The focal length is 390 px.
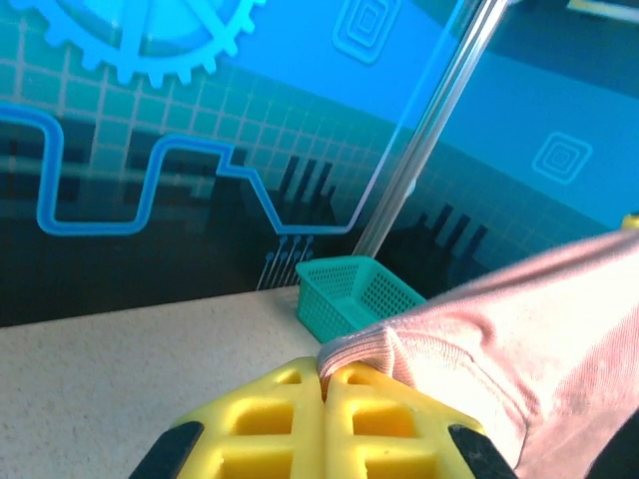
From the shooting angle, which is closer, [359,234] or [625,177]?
[625,177]

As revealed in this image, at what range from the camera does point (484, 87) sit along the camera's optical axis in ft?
2.52

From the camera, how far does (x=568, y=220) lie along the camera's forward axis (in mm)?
674

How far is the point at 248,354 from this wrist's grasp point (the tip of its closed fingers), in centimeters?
57.5

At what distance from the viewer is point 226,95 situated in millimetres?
525

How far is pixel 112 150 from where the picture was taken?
1.539ft

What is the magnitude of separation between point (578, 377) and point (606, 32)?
2.346 ft

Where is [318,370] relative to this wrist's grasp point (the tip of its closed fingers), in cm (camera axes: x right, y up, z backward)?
(-0.2, 0.6, 1.0)

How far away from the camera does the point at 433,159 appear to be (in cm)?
84.9

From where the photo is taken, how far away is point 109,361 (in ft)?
1.70

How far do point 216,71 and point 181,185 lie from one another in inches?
6.45

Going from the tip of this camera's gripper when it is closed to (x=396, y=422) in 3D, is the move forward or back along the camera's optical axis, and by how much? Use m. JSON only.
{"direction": "back", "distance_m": 0.022}

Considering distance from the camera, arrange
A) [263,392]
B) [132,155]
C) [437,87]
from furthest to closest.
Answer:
[437,87] → [132,155] → [263,392]

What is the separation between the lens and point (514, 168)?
28.90 inches

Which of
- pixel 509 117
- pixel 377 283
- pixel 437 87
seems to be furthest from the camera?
pixel 377 283

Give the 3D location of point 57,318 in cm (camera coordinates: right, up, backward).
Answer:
(-36.9, -11.2, -54.1)

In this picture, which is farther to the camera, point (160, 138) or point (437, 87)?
point (437, 87)

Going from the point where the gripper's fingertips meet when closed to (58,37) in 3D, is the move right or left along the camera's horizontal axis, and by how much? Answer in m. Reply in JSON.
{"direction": "left", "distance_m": 0.259}

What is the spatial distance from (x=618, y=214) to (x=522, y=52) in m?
0.34

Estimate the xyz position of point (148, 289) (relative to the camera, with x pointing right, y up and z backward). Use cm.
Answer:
(-27.2, -8.1, -61.6)

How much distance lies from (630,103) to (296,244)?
0.62 meters

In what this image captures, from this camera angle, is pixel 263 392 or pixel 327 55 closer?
pixel 263 392

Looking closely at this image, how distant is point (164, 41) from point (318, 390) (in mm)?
481

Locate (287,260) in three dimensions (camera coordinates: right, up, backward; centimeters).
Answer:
(-6.7, -4.6, -81.2)

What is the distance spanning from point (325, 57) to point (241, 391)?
23.81 inches

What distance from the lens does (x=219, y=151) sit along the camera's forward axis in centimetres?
56.6

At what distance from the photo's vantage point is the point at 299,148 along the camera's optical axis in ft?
2.17
